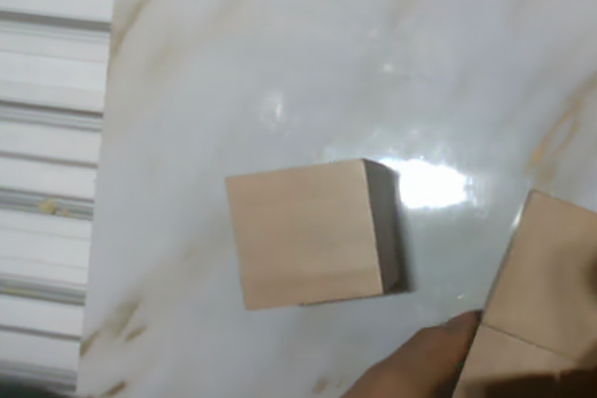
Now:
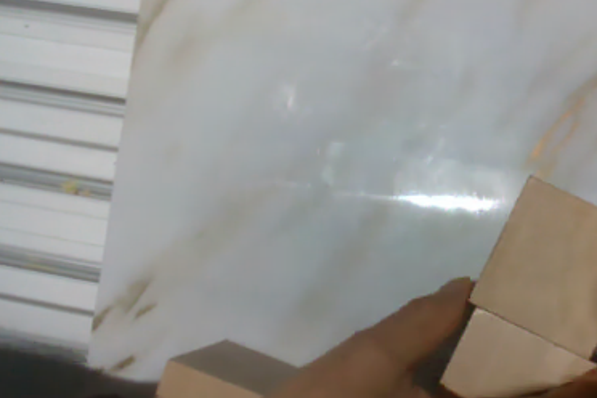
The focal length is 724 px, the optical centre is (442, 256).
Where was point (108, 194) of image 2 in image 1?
[89, 213]
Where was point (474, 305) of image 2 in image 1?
[483, 325]
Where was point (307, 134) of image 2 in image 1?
[297, 144]
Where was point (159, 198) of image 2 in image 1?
[143, 216]
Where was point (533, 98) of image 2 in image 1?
[531, 101]
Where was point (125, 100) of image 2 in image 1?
[103, 113]
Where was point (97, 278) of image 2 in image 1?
[82, 301]
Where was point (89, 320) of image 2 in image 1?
[76, 345]
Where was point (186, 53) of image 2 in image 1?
[165, 63]
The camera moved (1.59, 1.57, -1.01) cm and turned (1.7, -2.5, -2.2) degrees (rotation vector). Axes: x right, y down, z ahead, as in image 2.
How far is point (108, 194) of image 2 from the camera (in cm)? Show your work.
Match in image 1: (89, 213)
Lens distortion: small
Corrected for the turn = (89, 213) rotated by (-1.7, 2.5, 2.2) degrees = (129, 223)
Disparity in y = 223 − 194 = 29 px
Pixels from centre = 223 − 256 = -33 px
Depth = (focal length × move down − pixels from centre × move ahead) ÷ disparity = (724 × 1.57 − (-33) × (-1.01)) ÷ 29 = (1136.68 − 33.33) ÷ 29 = 1103.35 ÷ 29 = 38.0 cm
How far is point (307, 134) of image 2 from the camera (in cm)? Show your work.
Match in image 1: (297, 144)
Lens distortion: small
Corrected for the turn = (297, 144) rotated by (-1.7, 2.5, 2.2) degrees = (334, 162)
Disparity in y = 162 − 134 = 28 px
Pixels from centre = 162 − 256 = -94 px
Depth = (focal length × move down − pixels from centre × move ahead) ÷ disparity = (724 × 1.57 − (-94) × (-1.01)) ÷ 28 = (1136.68 − 94.94) ÷ 28 = 1041.74 ÷ 28 = 37.2 cm
